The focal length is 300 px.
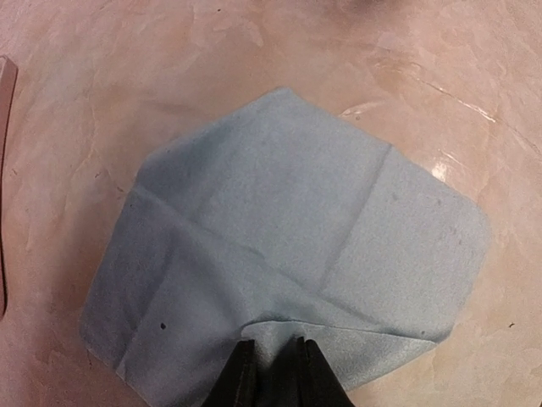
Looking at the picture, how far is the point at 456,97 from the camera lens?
0.368 feet

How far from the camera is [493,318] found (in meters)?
0.094

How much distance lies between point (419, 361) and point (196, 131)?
0.125m

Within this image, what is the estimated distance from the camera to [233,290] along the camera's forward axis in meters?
0.101

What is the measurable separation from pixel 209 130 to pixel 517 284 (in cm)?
14.6

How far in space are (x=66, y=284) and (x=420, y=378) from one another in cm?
15.0

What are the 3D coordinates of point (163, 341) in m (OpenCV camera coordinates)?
(-0.041, 0.051, 0.099)

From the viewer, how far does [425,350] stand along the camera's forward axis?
0.308 feet

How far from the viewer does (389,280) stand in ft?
0.328

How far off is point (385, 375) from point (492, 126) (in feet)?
0.383

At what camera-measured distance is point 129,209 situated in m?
0.110

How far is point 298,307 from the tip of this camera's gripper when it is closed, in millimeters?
18

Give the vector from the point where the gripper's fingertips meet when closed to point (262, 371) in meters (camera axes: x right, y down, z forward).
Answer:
(-0.005, 0.009, 0.001)

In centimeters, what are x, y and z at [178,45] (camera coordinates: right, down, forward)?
(-4.4, -7.5, 12.4)

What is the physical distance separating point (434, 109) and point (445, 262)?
6.4 cm

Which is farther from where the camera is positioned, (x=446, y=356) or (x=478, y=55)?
(x=478, y=55)

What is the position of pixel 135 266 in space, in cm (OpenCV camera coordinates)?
(-5.3, 2.4, 10.5)

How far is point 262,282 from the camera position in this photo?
0.334ft

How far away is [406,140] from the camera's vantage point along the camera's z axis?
0.359 ft

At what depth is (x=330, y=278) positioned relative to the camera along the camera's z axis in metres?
0.101

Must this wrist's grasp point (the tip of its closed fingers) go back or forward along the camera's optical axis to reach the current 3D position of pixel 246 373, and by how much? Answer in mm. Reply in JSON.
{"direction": "back", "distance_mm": 20}

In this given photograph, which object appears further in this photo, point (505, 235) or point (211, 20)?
point (211, 20)

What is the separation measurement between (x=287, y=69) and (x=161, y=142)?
60 millimetres

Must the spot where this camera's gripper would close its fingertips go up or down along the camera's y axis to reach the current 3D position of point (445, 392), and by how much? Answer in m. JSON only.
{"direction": "down", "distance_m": 0.025}
